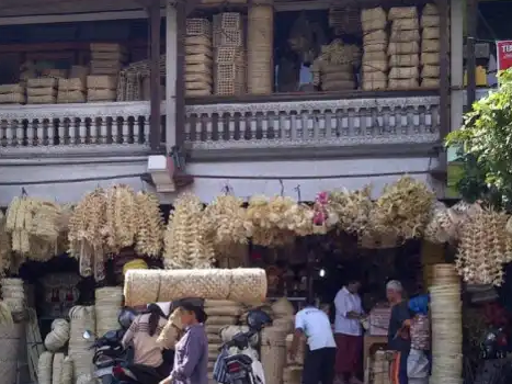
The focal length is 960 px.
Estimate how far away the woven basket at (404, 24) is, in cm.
1339.1
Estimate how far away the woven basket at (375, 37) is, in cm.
1360.9
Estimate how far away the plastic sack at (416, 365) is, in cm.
1250.8
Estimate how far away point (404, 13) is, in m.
13.414
